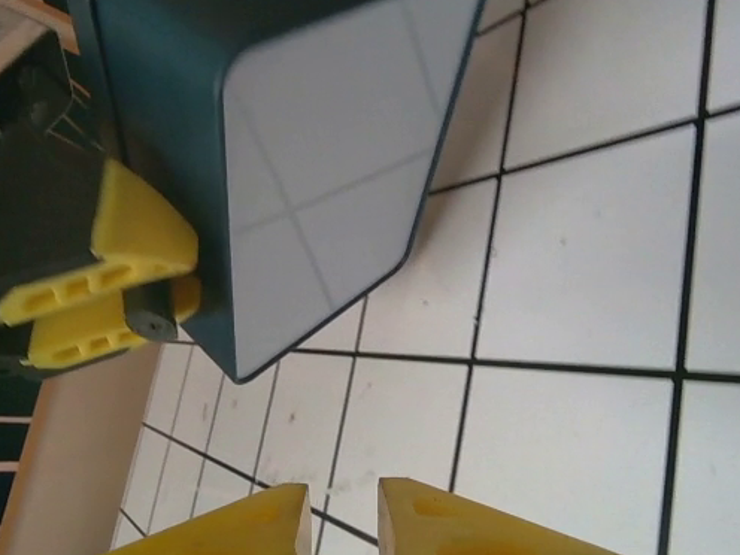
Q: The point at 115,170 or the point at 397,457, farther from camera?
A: The point at 397,457 is further.
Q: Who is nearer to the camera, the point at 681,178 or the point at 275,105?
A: That would be the point at 275,105.
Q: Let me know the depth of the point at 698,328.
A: 214 millimeters or so.
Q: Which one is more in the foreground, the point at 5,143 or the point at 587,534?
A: The point at 5,143 sits closer.
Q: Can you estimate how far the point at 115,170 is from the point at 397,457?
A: Best guess: 212 millimeters.
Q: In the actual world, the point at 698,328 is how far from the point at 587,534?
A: Best guess: 86 millimeters.
